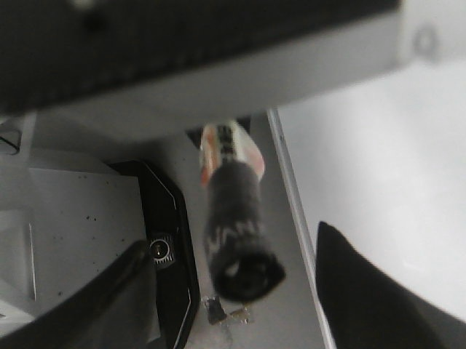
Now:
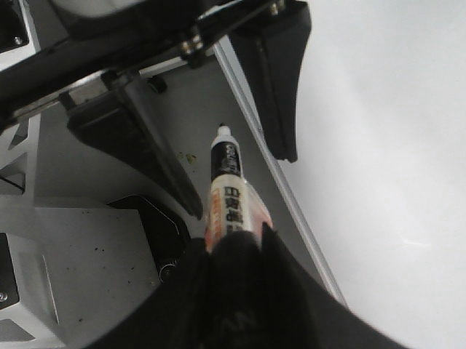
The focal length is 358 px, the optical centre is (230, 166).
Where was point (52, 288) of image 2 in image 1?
[34, 258]
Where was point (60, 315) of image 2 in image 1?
[39, 287]
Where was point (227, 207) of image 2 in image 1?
moved
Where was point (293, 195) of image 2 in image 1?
[308, 218]
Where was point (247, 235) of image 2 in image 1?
on the gripper
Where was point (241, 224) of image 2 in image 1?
moved
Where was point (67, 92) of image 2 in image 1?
moved
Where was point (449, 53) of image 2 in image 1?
out of view
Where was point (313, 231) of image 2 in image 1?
hidden
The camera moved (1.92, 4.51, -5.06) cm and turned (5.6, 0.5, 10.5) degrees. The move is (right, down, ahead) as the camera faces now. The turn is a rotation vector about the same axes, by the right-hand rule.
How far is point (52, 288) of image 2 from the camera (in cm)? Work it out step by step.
Same point in image 1: (34, 258)
Lens distortion: small
Corrected for the turn = (34, 258) rotated by (-5.6, -0.5, -10.5) degrees = (47, 333)
Shift in y = 333 - 288 = 45 px
Pixels from centre = 333 - 166 = 167 px
Depth = (focal length * move down - pixels from centre * move ahead) / shift = (358 * 4.51 - 167 * (-5.06)) / 45 = (1614.58 - (-845.02)) / 45 = 2459.6 / 45 = 54.7 cm
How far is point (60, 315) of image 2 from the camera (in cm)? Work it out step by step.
Same point in image 1: (39, 287)
Lens distortion: small
Corrected for the turn = (39, 287) rotated by (-5.6, -0.5, -10.5) degrees = (56, 363)
Shift in y = 363 - 315 = 48 px
Pixels from centre = 363 - 166 = 197 px
Depth = (focal length * move down - pixels from centre * move ahead) / shift = (358 * 4.51 - 197 * (-5.06)) / 48 = (1614.58 - (-996.82)) / 48 = 2611.4 / 48 = 54.4 cm
